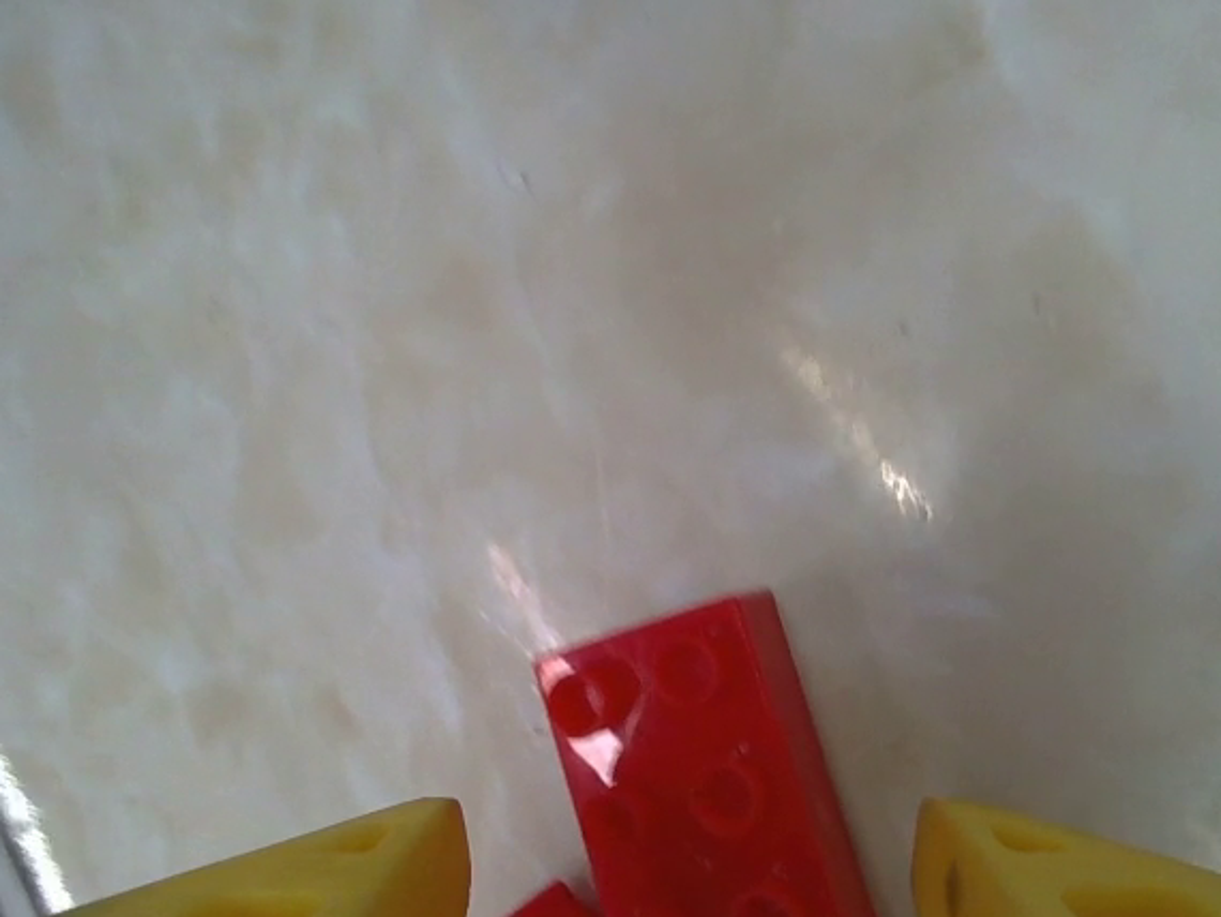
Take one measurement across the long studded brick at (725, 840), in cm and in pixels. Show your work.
Actual size ≈ 3.5 cm
Edge pixels: (595, 882), (840, 803)
Size in the image = √((840 − 595)² + (882 − 803)²) = 257 px
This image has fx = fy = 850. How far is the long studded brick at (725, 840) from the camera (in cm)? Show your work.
Depth = focal length × actual size / size in the image = 850 × 3.5 / 257 = 11.6 cm
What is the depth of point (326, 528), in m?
0.155
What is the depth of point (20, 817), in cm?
17.9
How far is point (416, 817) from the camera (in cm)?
8.3
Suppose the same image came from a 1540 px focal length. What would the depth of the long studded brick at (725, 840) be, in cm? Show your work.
Depth = focal length × actual size / size in the image = 1540 × 3.5 / 257 = 21.0 cm
